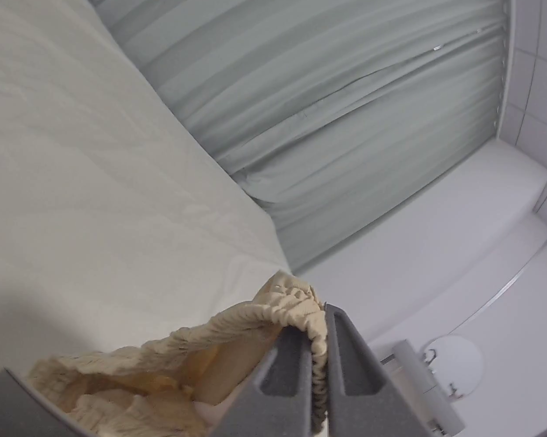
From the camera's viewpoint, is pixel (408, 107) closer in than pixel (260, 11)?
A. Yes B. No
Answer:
B
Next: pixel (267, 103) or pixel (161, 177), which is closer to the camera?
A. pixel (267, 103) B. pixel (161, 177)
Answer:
B
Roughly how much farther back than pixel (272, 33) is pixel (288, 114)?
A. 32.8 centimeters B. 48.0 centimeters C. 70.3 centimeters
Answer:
A
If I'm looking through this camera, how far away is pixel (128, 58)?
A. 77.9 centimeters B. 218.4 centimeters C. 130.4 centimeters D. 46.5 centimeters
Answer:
A
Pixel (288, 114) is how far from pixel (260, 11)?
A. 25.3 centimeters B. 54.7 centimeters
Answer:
B
